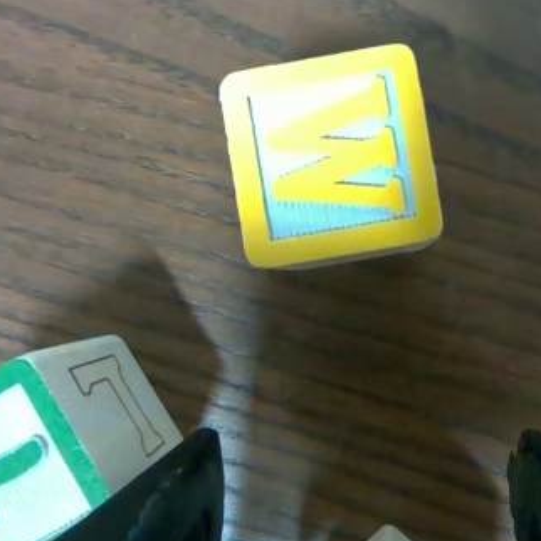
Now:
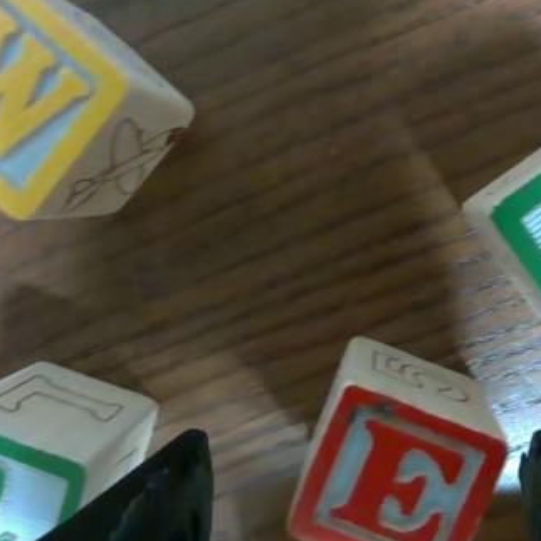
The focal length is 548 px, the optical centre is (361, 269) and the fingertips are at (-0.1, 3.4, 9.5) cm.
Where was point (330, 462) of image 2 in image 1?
out of view
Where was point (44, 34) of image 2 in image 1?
[402, 140]
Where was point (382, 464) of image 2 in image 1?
out of view
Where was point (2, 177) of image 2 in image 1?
[266, 216]
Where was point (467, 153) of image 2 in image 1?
out of view
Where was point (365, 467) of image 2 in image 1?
out of view
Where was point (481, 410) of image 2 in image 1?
out of view
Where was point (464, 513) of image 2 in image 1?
out of view
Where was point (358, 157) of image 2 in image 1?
[525, 385]
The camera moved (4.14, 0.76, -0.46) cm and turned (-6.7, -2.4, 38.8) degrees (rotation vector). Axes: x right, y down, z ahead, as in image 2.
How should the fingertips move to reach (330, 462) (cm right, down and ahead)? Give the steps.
Same point in image 1: out of view, so can't triangulate
Depth by eye ~ 9.0 cm
Right of the camera = (x - centre x) * depth / focal length = (330 - 361) * 9.0 / 548 = -0.5 cm
Down from the camera = (y - centre y) * depth / focal length = (462 - 269) * 9.0 / 548 = 3.2 cm
From the fingertips = (right, down, depth) - fingertips = (-0.5, 3.2, 9.0) - (-0.1, 3.4, 9.5) = (-0.4, -0.2, -0.5) cm
If I closed now, would that point be between the fingertips? yes
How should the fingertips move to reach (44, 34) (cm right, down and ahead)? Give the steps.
Same point in image 1: (402, 140)
Lens distortion: small
With the camera's turn undone = (402, 140) rotated by (6.7, 2.4, -38.8) degrees = (311, 70)
Parallax in x = 311 - 44 = 267 px
Pixels from centre = 311 - 361 = -50 px
Depth = (focal length * move right - pixels from centre * move ahead) / parallax = (548 * 4.14 - (-50) * (-0.46)) / 267 = (2268.72 - 23) / 267 = 2245.72 / 267 = 8.4 cm
Right of the camera = (x - centre x) * depth / focal length = (44 - 361) * 8.4 / 548 = -4.9 cm
Down from the camera = (y - centre y) * depth / focal length = (34 - 269) * 8.4 / 548 = -3.6 cm
From the fingertips = (right, down, depth) - fingertips = (-4.9, -3.6, 8.4) - (-0.1, 3.4, 9.5) = (-4.8, -7.0, -1.1) cm
If I closed now, would that point be between the fingertips? no
